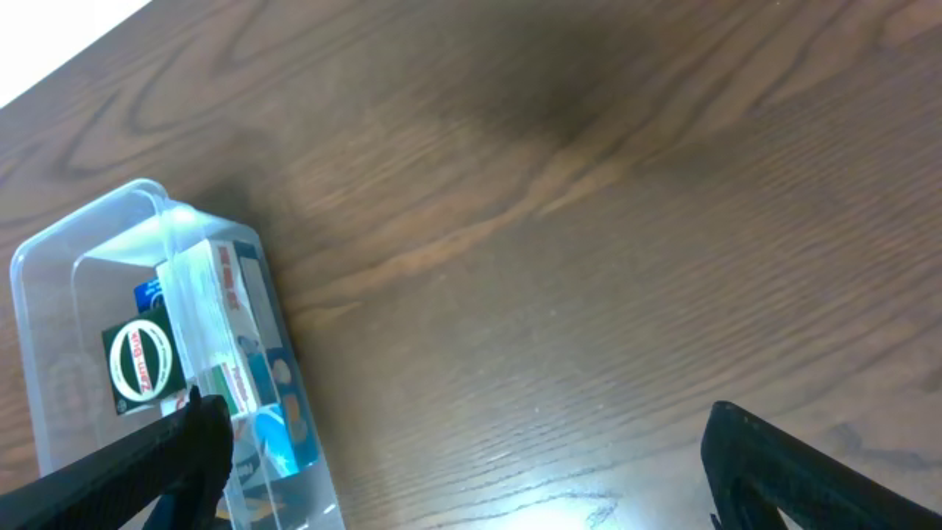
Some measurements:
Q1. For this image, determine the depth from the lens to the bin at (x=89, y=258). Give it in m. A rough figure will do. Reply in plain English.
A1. The depth is 0.34 meters.

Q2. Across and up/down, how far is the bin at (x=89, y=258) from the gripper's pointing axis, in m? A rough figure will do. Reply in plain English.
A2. It's 0.27 meters to the left and 0.07 meters down in the gripper's frame.

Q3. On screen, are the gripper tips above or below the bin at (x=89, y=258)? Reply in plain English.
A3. The gripper tips appear below the bin at (x=89, y=258) in the photo.

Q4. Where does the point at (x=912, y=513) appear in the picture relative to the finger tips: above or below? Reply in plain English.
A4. The point at (x=912, y=513) appears below the finger tips in the picture.

